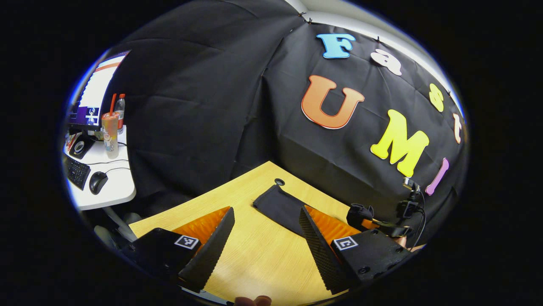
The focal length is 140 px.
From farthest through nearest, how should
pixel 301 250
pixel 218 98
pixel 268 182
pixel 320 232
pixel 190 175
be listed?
1. pixel 190 175
2. pixel 218 98
3. pixel 268 182
4. pixel 301 250
5. pixel 320 232

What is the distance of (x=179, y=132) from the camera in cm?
61.4

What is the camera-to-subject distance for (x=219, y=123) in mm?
716

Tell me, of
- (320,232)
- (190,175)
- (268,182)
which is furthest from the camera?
(190,175)

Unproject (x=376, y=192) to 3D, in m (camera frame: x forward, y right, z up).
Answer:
(0.542, 0.570, -0.223)

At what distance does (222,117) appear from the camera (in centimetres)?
70.7

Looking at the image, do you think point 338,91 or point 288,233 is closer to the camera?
point 288,233

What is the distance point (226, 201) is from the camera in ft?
1.195

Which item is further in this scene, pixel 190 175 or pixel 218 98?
pixel 190 175

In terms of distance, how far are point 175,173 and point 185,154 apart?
159 millimetres

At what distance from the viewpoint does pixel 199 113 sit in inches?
24.70

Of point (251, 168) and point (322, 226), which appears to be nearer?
point (322, 226)

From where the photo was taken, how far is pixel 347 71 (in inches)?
20.12

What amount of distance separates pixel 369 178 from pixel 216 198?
693 millimetres

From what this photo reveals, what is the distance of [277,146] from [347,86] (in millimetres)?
549

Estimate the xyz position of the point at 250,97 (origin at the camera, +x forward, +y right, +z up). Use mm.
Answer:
(732, -119, 388)

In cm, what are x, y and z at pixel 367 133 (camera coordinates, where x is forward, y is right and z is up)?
(53.8, 47.5, 12.3)

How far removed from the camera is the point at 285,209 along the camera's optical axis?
0.423 metres

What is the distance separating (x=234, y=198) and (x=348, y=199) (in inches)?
23.74

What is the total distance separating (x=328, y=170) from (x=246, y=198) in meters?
0.451

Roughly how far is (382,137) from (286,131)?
0.518 meters

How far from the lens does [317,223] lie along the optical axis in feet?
0.329

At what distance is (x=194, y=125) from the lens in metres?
0.644
